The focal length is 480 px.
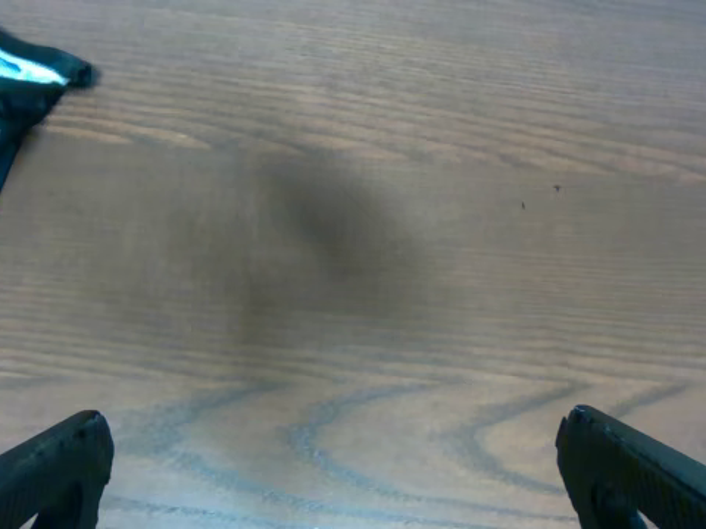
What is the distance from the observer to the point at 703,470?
6.8 centimetres

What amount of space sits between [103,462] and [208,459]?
0.224 m

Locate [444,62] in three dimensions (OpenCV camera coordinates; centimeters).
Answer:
(8.4, -18.5, 44.0)

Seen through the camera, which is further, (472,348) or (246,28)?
(246,28)

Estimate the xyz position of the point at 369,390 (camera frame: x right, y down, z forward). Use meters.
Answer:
(0.011, 0.086, 0.326)

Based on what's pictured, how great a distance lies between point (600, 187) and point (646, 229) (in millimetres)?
51

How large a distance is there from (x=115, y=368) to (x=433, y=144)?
29.7 cm

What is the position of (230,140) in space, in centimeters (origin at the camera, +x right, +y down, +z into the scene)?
(-9.9, -9.9, 37.9)

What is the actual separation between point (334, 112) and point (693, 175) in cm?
32.5

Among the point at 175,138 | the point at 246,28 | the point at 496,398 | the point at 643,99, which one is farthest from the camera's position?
the point at 643,99

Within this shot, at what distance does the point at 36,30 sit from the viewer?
1.280 ft

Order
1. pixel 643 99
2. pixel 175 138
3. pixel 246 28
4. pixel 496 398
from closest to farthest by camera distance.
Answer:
1. pixel 496 398
2. pixel 175 138
3. pixel 246 28
4. pixel 643 99

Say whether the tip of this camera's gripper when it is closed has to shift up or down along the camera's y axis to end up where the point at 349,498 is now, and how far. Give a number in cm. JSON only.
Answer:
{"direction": "down", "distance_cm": 11.4}

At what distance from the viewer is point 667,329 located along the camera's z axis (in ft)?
1.231

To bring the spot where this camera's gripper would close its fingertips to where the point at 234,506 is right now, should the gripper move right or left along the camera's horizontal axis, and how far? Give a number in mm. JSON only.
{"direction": "left", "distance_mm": 69}

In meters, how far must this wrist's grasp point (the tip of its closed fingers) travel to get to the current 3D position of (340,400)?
0.233

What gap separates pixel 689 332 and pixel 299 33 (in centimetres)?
40.9

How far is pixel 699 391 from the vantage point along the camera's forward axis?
361mm

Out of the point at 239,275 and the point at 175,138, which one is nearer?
the point at 239,275

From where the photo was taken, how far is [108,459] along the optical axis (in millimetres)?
95

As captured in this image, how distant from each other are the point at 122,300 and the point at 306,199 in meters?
0.152

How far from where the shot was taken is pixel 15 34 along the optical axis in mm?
386

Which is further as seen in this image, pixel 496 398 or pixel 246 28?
pixel 246 28

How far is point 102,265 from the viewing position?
12.96 inches

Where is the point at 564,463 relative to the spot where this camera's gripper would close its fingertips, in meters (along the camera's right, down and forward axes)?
(0.047, 0.006, 0.001)

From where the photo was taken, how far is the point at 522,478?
321 millimetres

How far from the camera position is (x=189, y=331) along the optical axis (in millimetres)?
322
